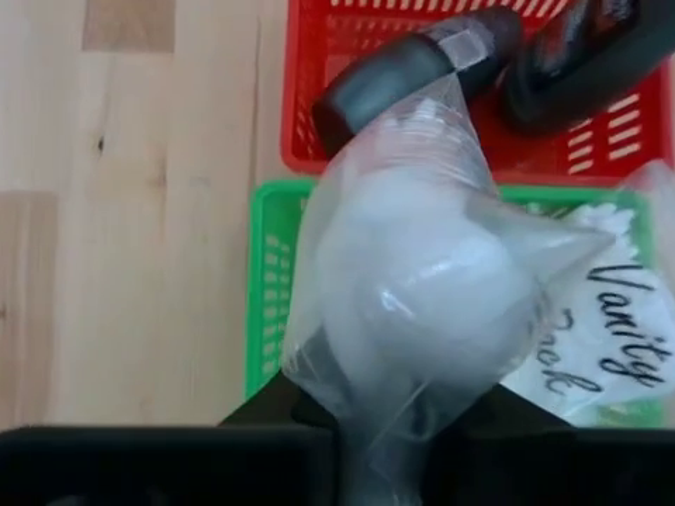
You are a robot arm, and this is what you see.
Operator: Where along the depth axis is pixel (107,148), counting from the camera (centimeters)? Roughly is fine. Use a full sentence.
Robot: The depth of pixel (107,148) is 22 cm.
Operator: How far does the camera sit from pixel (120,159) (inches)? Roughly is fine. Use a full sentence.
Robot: Pixel (120,159) lies at roughly 9 in from the camera.
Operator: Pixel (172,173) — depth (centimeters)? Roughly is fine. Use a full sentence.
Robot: The camera sees pixel (172,173) at a depth of 22 cm.
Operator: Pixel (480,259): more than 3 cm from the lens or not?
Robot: Yes.
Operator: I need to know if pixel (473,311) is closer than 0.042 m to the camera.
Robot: No.
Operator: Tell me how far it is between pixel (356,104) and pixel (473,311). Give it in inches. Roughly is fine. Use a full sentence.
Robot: Measured in 3D, the distance from pixel (356,104) to pixel (473,311) is 6 in.
